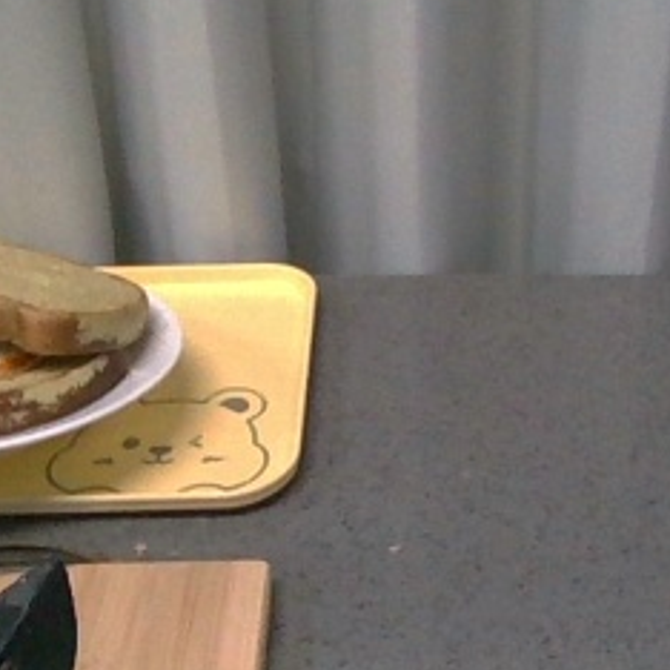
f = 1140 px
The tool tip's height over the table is 26cm.
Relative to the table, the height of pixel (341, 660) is 0cm.
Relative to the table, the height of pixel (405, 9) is 17cm.
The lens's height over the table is 33cm.
